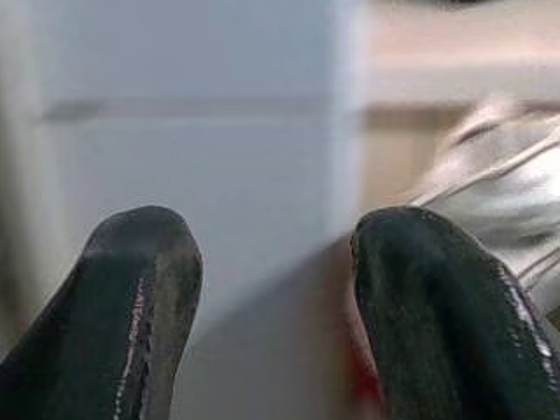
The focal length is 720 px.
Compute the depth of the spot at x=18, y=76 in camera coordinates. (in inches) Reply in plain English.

Looks like 10.9 in.

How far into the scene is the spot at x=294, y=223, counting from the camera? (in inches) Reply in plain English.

That's 12.6 in.

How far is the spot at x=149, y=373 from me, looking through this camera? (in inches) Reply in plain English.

Maybe 2.6 in.

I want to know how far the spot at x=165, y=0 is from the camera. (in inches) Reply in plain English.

Roughly 10.5 in from the viewpoint.

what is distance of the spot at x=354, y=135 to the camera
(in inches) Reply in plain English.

11.8 in from the camera.

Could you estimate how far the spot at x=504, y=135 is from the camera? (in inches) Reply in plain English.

The camera is 12.0 in from the spot at x=504, y=135.

